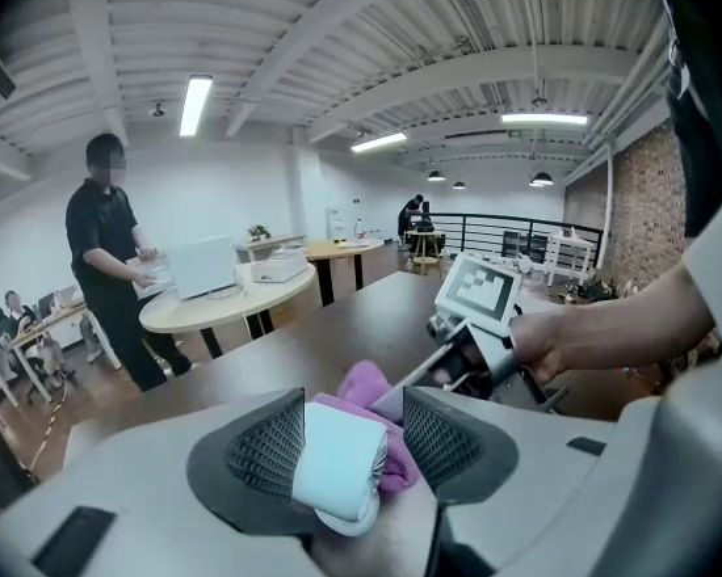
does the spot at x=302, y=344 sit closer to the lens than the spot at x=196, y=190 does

yep

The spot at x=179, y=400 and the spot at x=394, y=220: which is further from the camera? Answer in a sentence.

The spot at x=394, y=220 is further away.

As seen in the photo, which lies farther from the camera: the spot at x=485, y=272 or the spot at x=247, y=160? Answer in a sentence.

The farther one is the spot at x=247, y=160.

